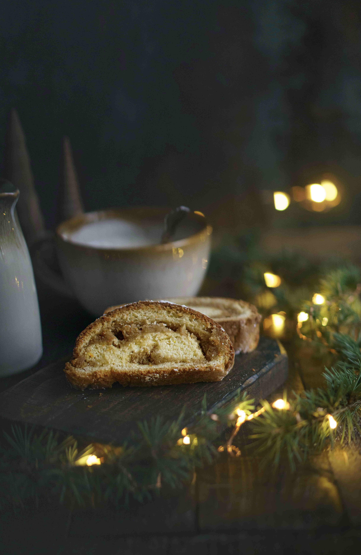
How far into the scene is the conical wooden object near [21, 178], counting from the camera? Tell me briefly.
The depth is 582 mm.
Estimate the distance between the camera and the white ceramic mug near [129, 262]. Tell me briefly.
Estimated at 507 mm.
